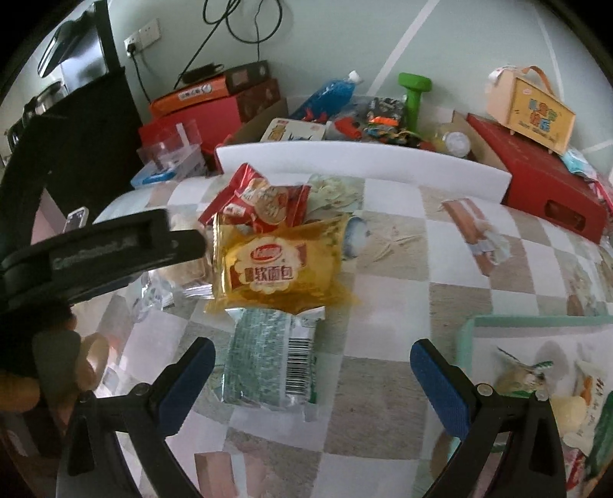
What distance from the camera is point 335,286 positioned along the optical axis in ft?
0.501

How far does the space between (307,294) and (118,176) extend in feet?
1.802

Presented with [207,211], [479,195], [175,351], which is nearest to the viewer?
[175,351]

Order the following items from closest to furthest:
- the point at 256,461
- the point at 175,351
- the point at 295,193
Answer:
1. the point at 256,461
2. the point at 175,351
3. the point at 295,193

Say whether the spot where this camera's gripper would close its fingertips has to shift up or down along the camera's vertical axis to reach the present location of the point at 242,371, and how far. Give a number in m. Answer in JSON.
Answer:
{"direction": "down", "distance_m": 0.021}

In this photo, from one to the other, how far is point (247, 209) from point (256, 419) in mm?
146

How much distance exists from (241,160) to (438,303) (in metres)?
0.294

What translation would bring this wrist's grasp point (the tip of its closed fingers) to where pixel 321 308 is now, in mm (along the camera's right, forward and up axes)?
(6, 25, 11)

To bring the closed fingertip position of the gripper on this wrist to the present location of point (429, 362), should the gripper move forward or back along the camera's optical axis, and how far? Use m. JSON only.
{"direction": "back", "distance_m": 0.046}

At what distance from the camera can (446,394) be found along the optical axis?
0.067 metres

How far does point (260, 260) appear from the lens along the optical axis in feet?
0.476

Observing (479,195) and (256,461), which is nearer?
(256,461)

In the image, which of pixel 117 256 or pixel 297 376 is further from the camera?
pixel 297 376

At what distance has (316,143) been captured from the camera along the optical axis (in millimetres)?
254

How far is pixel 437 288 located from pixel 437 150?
29.0 centimetres

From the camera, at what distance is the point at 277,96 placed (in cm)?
45.3

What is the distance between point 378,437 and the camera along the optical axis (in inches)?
4.42

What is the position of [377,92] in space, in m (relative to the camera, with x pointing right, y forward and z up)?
(0.152, 0.408, 0.405)

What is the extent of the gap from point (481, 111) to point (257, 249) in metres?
0.594

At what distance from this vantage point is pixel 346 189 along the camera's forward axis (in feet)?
0.758

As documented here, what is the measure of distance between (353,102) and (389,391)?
0.533m

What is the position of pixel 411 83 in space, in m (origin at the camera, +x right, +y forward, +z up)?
(0.200, 0.325, 0.370)

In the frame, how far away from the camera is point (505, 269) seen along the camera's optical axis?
0.541 feet

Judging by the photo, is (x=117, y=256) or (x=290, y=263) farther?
(x=290, y=263)

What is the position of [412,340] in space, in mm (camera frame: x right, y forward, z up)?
(71, 147, -49)

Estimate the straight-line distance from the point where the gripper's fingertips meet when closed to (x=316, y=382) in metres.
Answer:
0.036

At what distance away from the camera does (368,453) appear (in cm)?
10.7
